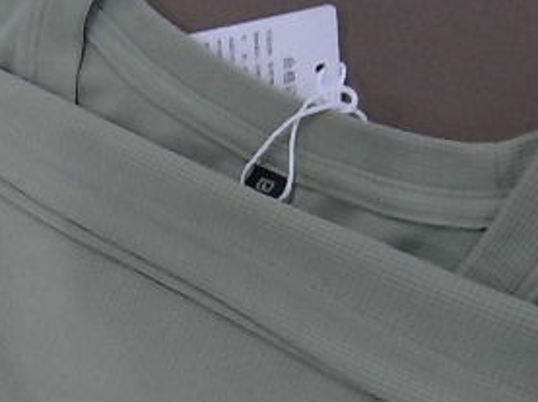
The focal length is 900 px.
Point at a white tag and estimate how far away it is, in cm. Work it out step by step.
Location: (278, 47)
Edge pixels: (262, 17), (276, 86)
Span in the image = sqrt((276 - 262)^2 + (86 - 17)^2) = 70 px
Actual span ≈ 2.4 cm
Distance from the camera = focal length * actual span / span in the image = 900 * 2.4 / 70 = 30.9 cm
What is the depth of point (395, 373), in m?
0.299
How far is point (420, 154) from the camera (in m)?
0.289
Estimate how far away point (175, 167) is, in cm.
32.3
